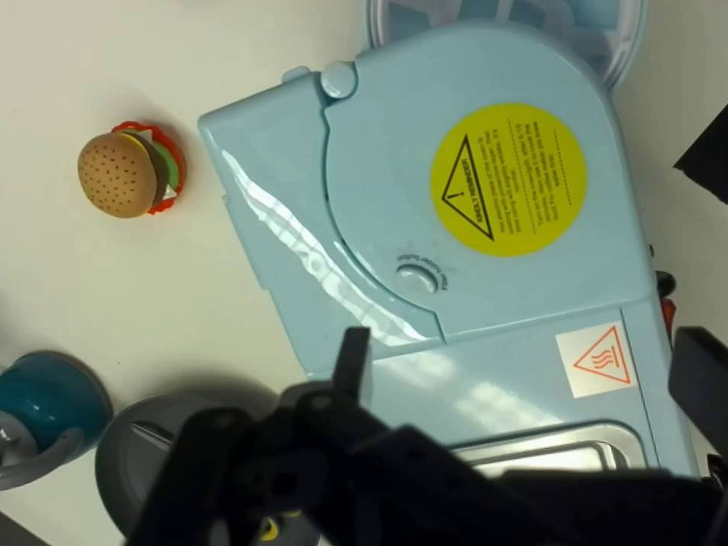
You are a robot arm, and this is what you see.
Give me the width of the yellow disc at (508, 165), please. 7 centimetres.
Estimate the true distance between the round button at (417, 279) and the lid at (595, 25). 13 centimetres.
